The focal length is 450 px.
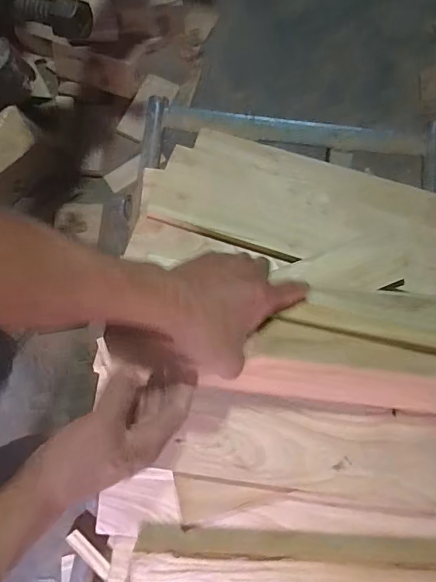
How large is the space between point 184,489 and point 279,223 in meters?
0.344

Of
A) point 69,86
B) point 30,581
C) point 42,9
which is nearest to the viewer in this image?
point 42,9

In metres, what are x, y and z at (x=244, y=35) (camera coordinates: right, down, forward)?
(0.077, -0.728, 1.195)

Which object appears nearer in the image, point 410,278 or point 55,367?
point 410,278

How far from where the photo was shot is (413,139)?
66.4 centimetres

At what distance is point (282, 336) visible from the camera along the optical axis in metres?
0.429

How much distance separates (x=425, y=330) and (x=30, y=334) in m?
0.938

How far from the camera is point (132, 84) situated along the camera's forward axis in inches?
46.34

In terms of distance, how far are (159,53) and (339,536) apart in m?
1.191

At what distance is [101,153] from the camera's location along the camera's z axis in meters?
1.184

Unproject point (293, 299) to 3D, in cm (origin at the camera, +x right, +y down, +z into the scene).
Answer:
(7.4, 0.7, 43.3)

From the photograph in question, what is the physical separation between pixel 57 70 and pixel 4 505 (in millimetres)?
1148

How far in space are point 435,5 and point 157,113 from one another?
3.581 ft

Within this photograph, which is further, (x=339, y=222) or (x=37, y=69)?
(x=37, y=69)

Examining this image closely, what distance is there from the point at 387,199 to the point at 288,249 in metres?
0.174

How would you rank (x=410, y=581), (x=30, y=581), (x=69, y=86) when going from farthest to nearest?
(x=69, y=86)
(x=30, y=581)
(x=410, y=581)

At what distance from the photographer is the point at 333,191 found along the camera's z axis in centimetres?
62.1

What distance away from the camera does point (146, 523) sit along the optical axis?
24.01 inches

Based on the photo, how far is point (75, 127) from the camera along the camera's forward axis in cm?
117.2

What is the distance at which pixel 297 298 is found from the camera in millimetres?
436

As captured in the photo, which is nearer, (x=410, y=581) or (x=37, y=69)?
(x=410, y=581)

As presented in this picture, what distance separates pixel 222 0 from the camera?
1205 mm

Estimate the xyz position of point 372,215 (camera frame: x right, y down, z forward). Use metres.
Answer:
(0.221, -0.108, 0.613)
